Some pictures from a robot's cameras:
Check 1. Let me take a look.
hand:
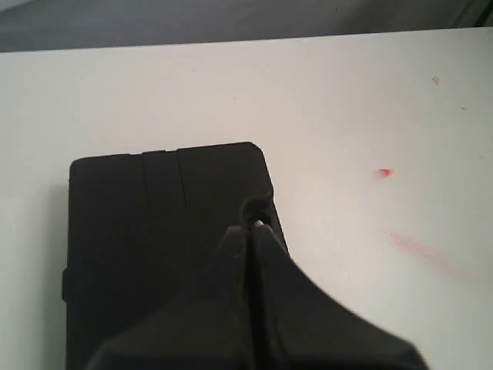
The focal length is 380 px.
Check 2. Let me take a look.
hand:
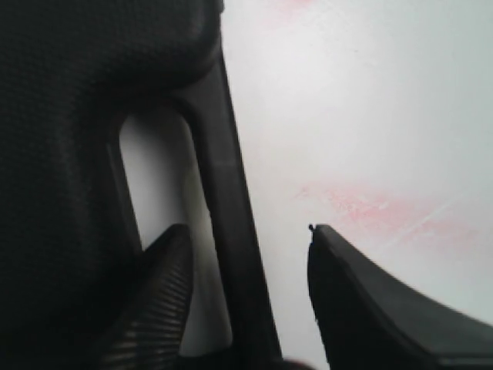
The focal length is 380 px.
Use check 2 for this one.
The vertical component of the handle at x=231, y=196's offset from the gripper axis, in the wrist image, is 2.4 centimetres up.
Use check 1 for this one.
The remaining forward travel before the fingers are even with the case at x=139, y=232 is 22.1 centimetres.
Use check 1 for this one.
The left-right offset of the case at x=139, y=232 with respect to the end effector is 10.3 centimetres left.
